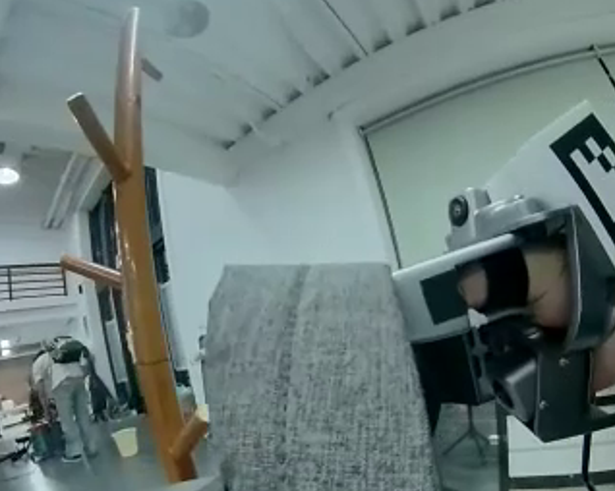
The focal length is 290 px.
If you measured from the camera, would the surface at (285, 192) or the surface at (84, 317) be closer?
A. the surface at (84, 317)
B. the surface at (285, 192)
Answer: B
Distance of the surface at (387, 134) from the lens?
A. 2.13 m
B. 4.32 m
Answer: A
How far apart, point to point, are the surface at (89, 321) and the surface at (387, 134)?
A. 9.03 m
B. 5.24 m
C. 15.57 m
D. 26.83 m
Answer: B
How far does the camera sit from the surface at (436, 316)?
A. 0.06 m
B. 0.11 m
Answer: B
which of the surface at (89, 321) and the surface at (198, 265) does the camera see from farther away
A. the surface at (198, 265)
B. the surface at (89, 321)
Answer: B
